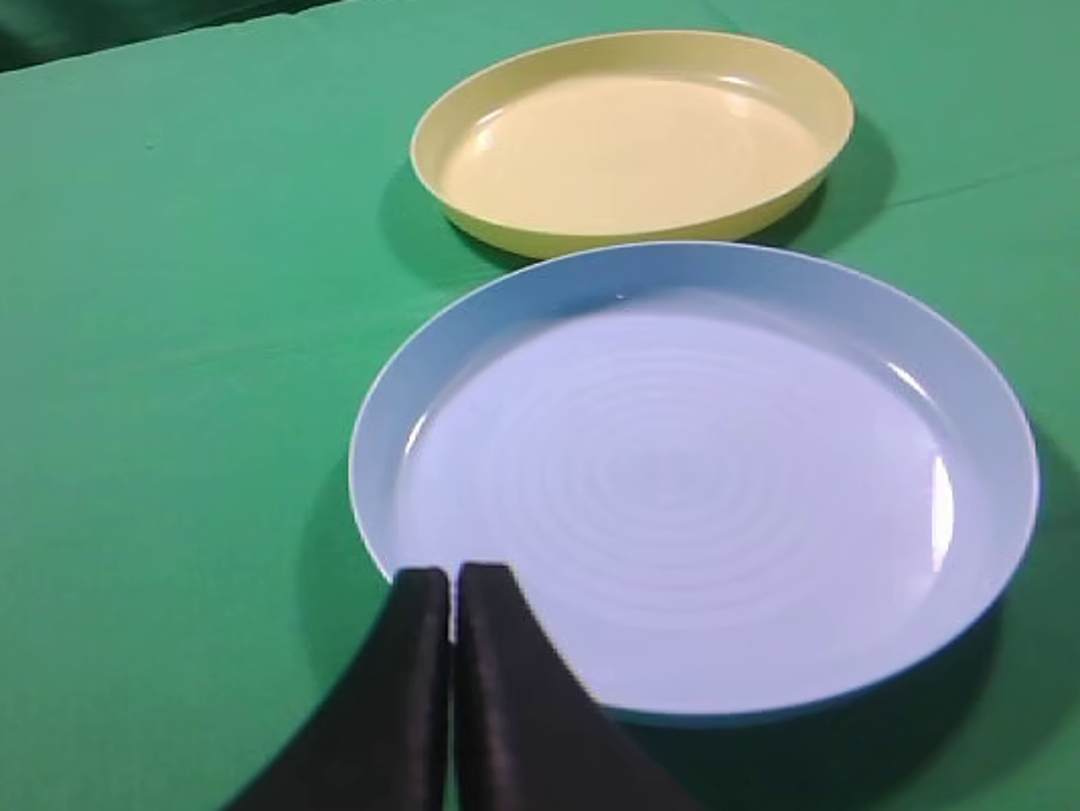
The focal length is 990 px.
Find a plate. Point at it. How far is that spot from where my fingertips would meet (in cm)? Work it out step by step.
Where the fingertips would meet: at (456, 639), depth ≈ 12.0 cm
Plate: at (746, 469), depth ≈ 31.4 cm
Forward = object depth - fingertip depth = 31.4 - 12.0 = 19.4 cm
Right of the fingertips ≈ 9.5 cm
Down from the fingertips ≈ -0.3 cm
Straight-line distance = sqrt(forward^2 + right^2 + down^2) = sqrt(19.4^2 + 9.5^2 + (-0.3)^2) = 21.6 cm
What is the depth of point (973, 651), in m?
0.26
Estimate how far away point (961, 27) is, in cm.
52.8
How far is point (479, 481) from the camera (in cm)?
32.3
